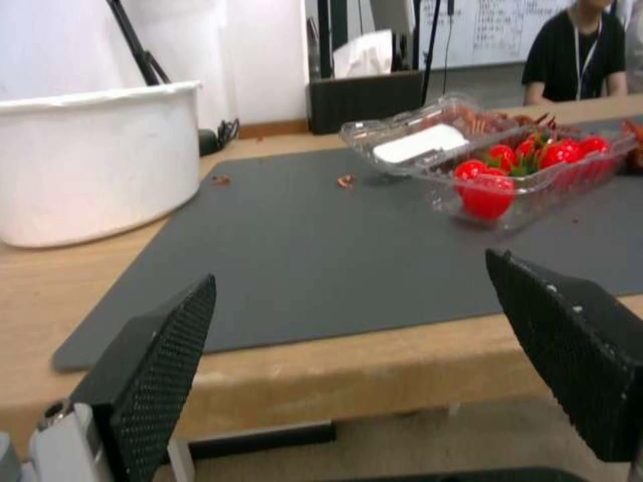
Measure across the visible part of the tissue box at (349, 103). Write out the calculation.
Real size ≈ 23.3 cm
Edge pixels: (306, 108), (420, 97)
Size in the image = sqrt((420 - 306)^2 + (108 - 97)^2) = 115 px
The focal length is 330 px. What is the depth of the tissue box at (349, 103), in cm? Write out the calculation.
Distance = focal length * real size / size in the image = 330 * 23.3 / 115 = 66.9 cm
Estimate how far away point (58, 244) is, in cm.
29.0
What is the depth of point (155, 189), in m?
0.316
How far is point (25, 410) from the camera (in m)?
0.151
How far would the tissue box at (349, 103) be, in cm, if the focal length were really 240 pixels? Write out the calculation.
Distance = focal length * real size / size in the image = 240 * 23.3 / 115 = 48.6 cm
